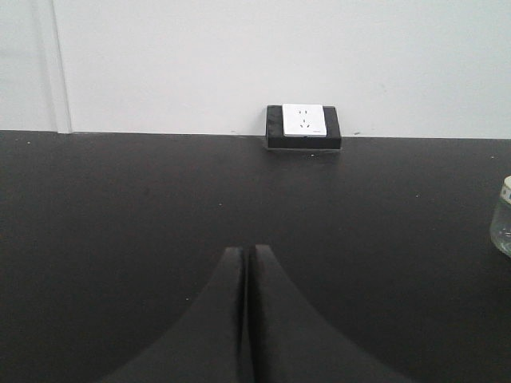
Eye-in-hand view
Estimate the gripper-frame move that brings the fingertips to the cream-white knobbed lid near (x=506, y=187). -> Right: 0.286 m, down: 0.099 m, forward: 0.287 m
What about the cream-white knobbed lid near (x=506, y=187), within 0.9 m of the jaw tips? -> Yes
